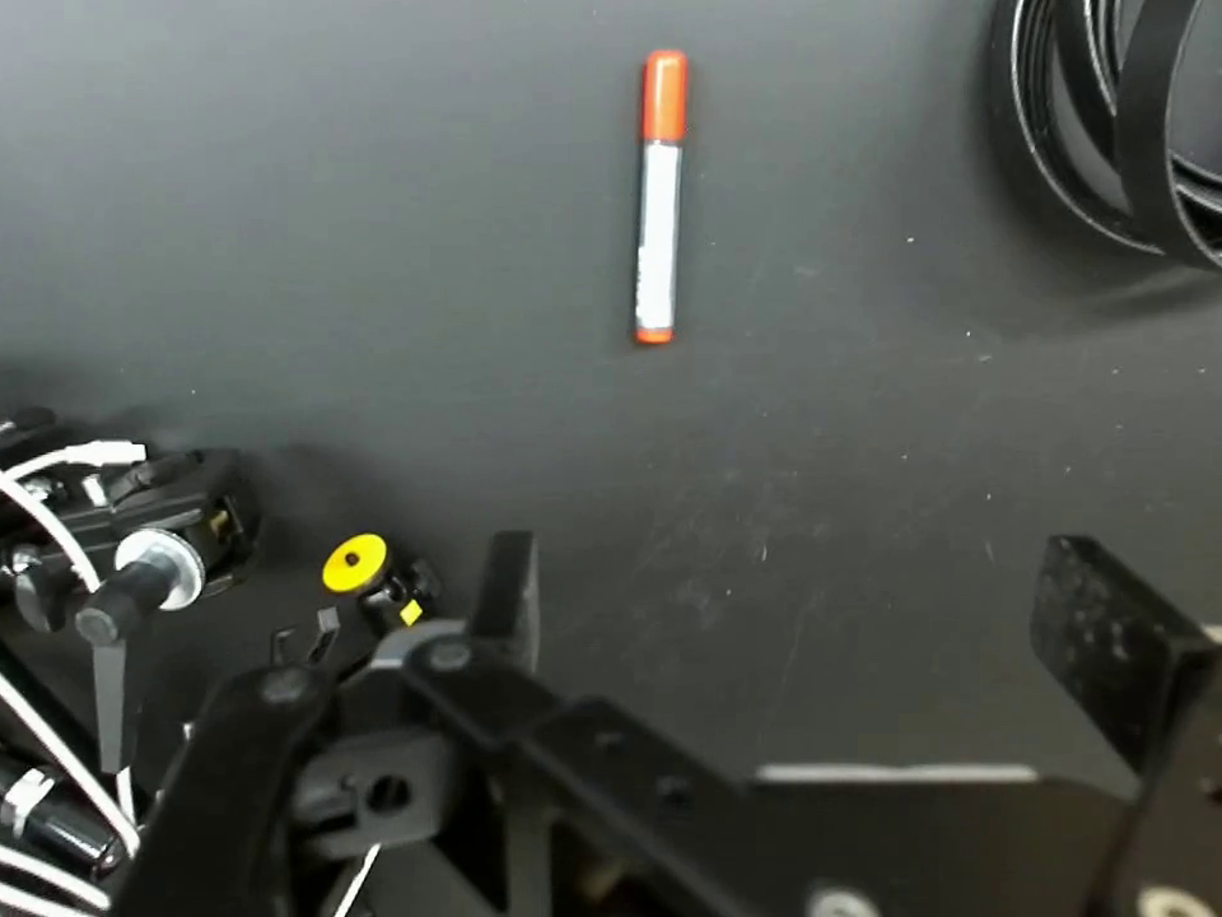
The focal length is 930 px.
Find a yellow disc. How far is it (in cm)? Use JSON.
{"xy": [355, 563], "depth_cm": 45.8}
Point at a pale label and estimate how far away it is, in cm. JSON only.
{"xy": [658, 236], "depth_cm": 43.4}
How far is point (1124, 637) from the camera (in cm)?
13.4
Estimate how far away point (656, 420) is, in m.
0.48
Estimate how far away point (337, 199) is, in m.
0.43
